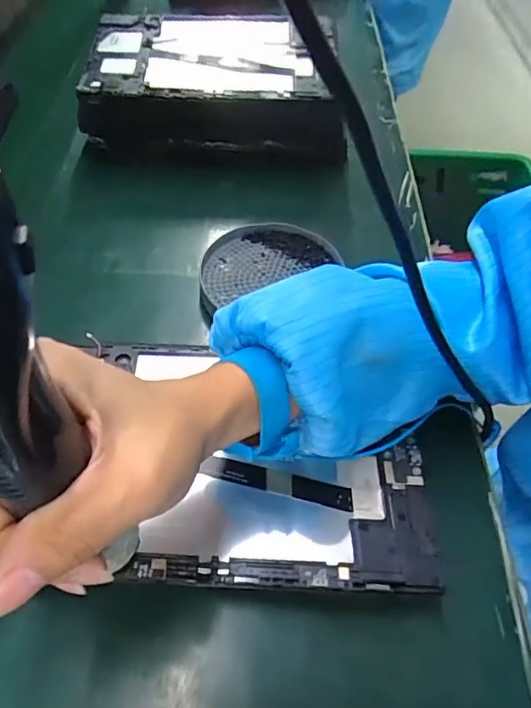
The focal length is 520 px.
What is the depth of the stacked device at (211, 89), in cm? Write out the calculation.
Edge pixels: (76, 92), (340, 112)
Actual size ≈ 26.0 cm
Apparent size = sqrt((340 - 76)^2 + (112 - 92)^2) = 265 px
Distance = focal length * actual size / apparent size = 520 * 26.0 / 265 = 51.0 cm
